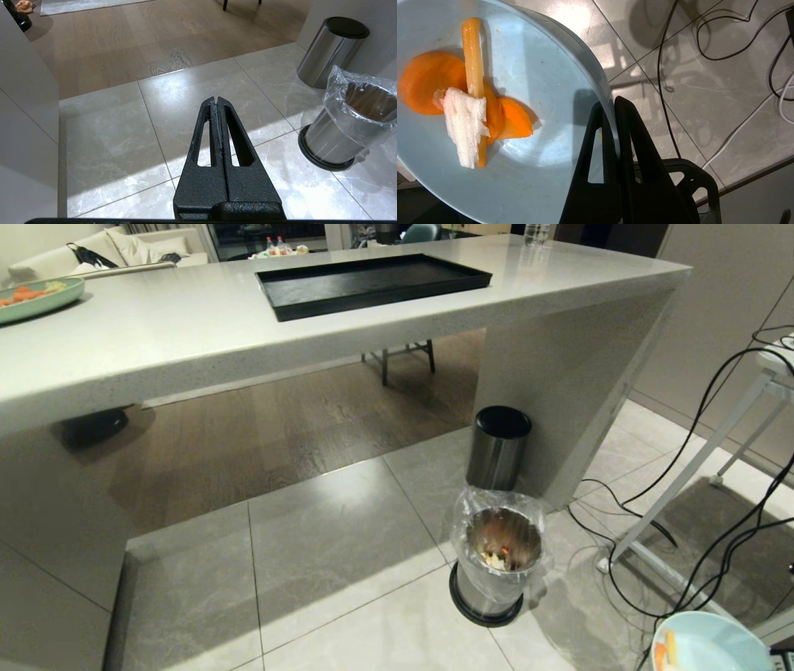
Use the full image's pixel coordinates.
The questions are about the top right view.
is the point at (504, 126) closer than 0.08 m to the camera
No
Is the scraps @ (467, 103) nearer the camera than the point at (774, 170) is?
Yes
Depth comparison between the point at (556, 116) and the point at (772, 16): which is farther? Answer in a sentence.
That's the point at (772, 16).
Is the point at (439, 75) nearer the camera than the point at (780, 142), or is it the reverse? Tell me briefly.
The point at (439, 75), by the look of it.
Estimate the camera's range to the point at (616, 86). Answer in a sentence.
I'd estimate 0.752 m.
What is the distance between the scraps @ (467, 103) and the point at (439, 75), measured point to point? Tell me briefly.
Just about 0.018 m.
